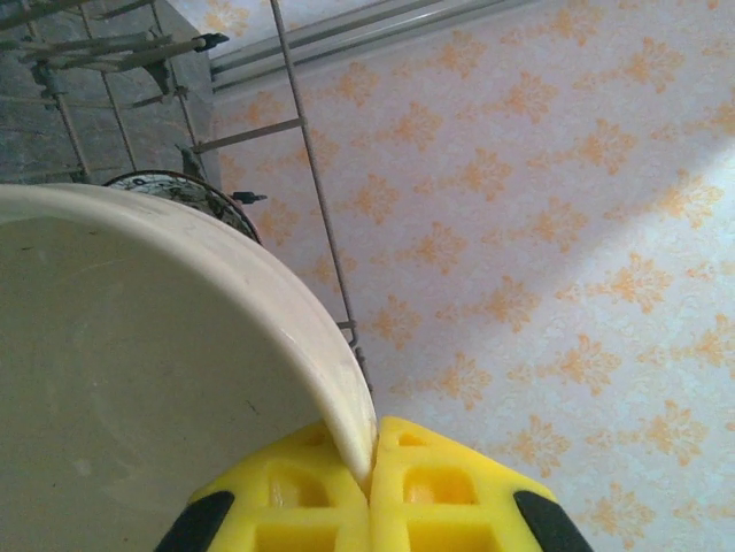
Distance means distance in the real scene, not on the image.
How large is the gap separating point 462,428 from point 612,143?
1.087 feet

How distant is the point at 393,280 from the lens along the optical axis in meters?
0.500

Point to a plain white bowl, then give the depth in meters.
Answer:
(149,368), 0.121 meters

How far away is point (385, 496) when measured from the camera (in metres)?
0.062

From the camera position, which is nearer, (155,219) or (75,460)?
(155,219)

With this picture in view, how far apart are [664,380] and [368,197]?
0.353m

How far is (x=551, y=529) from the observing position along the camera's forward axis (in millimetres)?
55

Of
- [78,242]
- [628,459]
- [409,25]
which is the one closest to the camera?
[78,242]

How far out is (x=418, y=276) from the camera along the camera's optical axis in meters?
0.493

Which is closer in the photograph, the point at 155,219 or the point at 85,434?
the point at 155,219

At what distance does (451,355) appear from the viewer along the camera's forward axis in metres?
0.475

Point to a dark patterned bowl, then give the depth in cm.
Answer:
(172, 190), 24.8 cm

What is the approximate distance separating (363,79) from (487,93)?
14.6 cm

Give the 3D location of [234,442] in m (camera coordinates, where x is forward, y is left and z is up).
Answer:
(0.122, 0.037, -0.046)

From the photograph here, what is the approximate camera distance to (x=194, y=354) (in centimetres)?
11.7

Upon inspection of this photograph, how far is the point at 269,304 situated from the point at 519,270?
0.434 metres

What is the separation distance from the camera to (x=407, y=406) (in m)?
0.481

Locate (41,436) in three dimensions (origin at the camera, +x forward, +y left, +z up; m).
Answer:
(0.119, 0.088, -0.044)

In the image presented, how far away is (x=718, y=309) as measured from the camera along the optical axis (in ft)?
1.375
